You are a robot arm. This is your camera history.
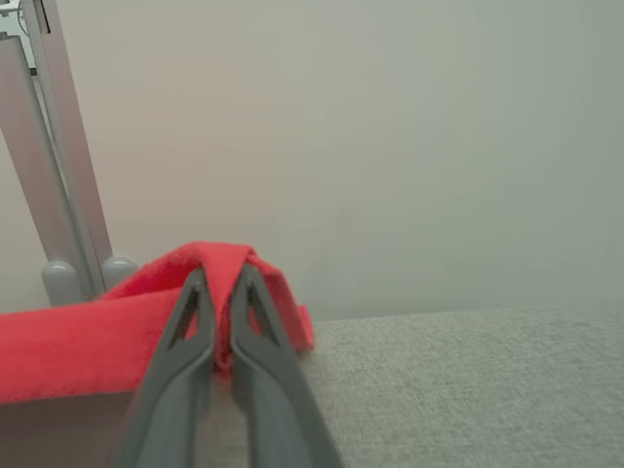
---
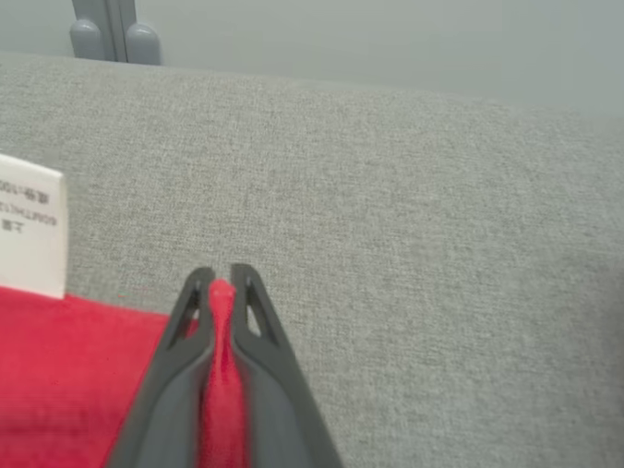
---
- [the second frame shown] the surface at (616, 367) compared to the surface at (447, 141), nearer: The surface at (616, 367).
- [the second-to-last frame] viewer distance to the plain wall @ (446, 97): 43.7 cm.
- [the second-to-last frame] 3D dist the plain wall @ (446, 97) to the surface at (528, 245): 20.1 cm.
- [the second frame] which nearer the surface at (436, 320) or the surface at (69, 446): The surface at (69, 446).
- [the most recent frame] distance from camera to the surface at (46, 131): 19.8 cm.
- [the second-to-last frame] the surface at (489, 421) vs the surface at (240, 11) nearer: The surface at (489, 421).
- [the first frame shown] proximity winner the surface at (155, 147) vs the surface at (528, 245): The surface at (155, 147).
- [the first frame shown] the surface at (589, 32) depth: 43.2 cm.
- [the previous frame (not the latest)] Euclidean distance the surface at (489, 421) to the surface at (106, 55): 36.9 cm.
